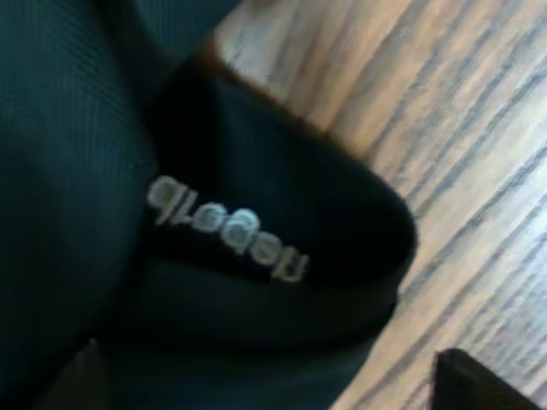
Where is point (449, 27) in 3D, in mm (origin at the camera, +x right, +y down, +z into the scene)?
(32, -33, 103)

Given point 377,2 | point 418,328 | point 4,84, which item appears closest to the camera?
point 4,84

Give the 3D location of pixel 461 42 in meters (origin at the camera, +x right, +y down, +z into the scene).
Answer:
(0.035, -0.030, 0.104)

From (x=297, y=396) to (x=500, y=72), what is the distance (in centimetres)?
7.4

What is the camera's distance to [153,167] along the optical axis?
10.4 centimetres

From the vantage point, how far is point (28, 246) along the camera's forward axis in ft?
0.302

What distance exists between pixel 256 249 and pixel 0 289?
0.051 meters

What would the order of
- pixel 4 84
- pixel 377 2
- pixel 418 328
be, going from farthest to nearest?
pixel 418 328, pixel 377 2, pixel 4 84

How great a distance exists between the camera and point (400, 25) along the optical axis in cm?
10.4

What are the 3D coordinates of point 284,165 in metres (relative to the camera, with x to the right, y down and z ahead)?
(0.002, -0.008, 0.115)

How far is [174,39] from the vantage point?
0.093 m

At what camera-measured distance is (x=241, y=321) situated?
4.35 inches

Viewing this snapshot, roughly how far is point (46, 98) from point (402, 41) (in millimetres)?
64

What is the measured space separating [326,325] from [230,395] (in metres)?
0.023

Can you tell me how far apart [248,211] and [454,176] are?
43 millimetres

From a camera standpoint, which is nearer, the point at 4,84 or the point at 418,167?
the point at 4,84

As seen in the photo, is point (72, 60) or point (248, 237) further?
point (248, 237)

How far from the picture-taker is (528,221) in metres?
0.115

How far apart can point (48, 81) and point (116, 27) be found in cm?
1.3

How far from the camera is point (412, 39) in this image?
0.105 meters

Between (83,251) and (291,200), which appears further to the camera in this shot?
(291,200)

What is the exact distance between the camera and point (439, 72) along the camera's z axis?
0.107 m

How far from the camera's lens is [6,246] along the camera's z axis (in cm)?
9.1
